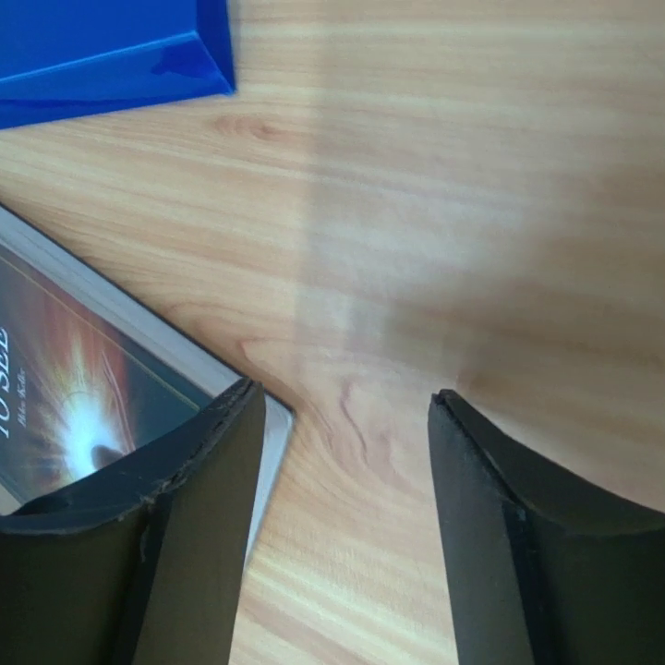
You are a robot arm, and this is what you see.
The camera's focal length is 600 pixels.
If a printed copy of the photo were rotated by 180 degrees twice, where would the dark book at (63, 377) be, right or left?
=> left
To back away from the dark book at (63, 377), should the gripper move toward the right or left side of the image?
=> right
